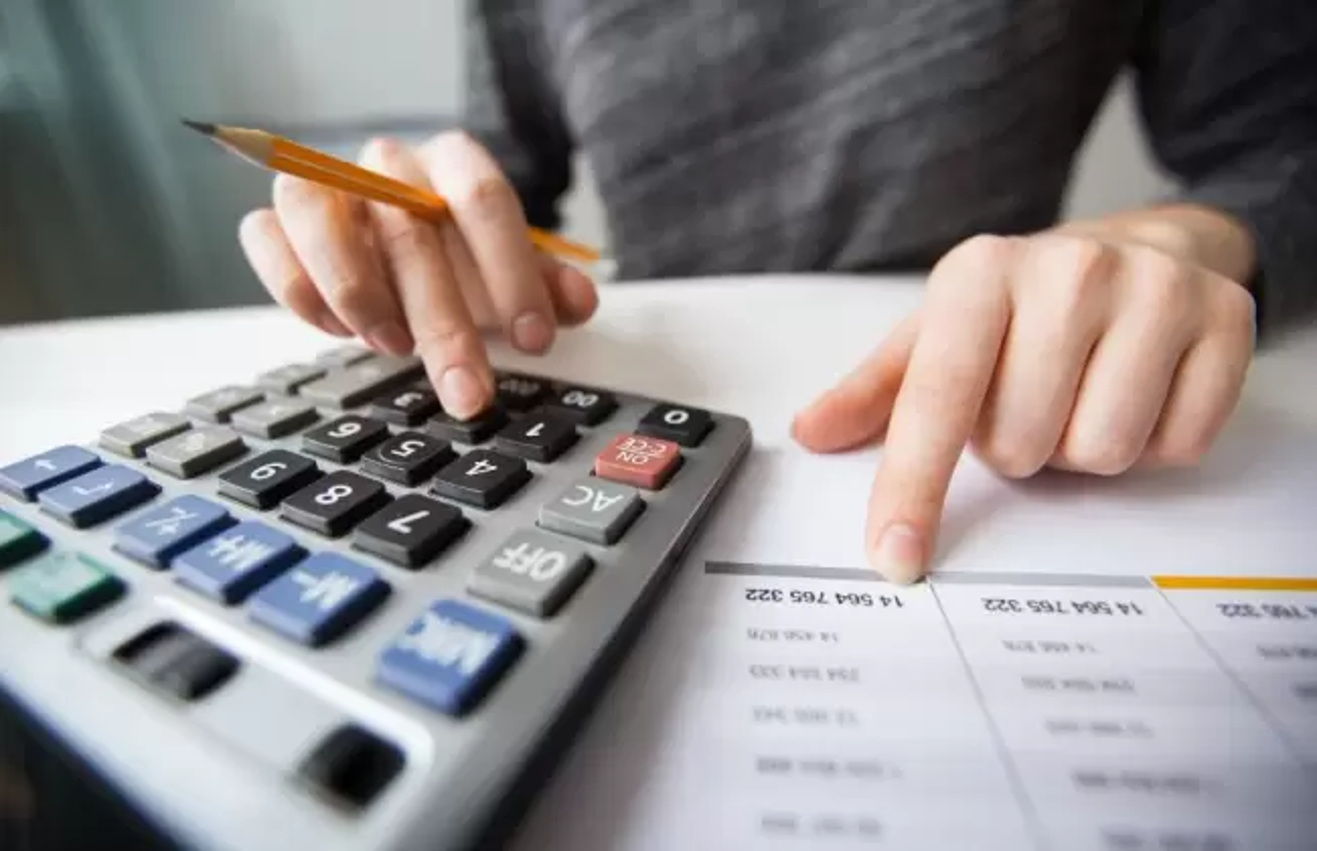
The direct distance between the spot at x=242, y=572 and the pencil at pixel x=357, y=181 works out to 14.9 centimetres.
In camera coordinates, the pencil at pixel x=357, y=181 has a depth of 27.0 centimetres.
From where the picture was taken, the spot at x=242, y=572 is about 17.3 centimetres away.
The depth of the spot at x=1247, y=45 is 39.6 centimetres.
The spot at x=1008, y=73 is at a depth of 40.3 centimetres.
